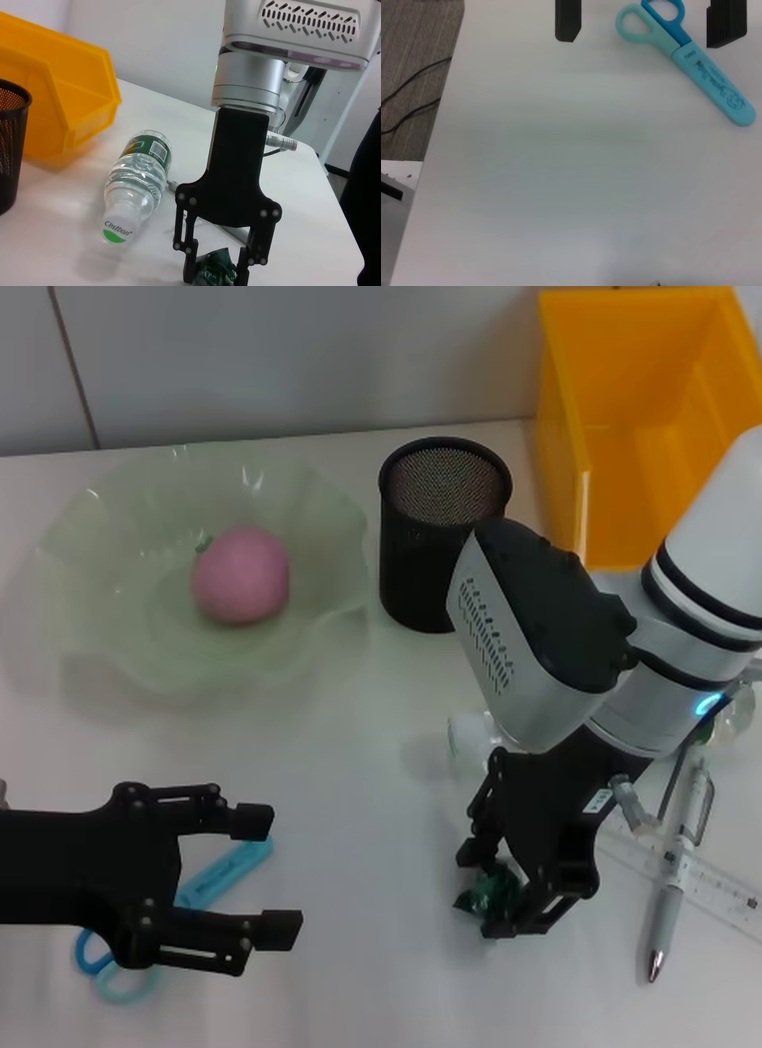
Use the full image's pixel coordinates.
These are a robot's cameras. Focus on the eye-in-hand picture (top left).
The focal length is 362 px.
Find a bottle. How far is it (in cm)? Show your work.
Pixel: (135, 181)
Endpoints: (107, 178), (160, 198)
Apparent size = √((160 - 107)² + (198 - 178)²) = 57 px
Actual size ≈ 5.6 cm
Distance from the camera = focal length × actual size / apparent size = 362 × 5.6 / 57 = 35.6 cm
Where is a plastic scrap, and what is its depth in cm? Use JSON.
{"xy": [217, 270], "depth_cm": 31.1}
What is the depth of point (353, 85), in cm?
188.3
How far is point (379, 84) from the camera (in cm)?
249.0
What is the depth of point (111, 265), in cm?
31.1
